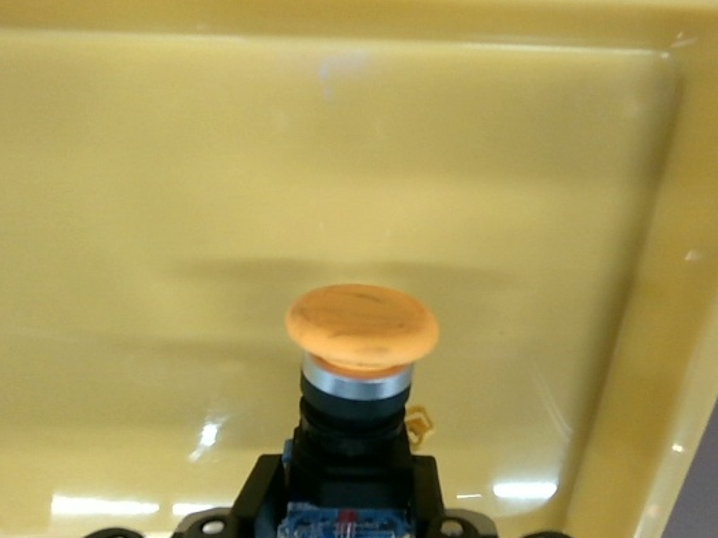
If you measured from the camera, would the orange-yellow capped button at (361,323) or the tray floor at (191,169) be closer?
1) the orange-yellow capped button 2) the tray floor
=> 1
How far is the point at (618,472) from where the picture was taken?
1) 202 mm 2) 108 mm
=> 1
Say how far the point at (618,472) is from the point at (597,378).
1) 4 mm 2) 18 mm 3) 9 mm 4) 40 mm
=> 4
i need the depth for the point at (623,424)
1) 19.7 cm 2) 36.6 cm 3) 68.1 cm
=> 1
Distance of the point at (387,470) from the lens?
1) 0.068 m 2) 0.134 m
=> 2
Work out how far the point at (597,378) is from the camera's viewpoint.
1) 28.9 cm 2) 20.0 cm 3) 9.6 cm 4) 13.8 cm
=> 2
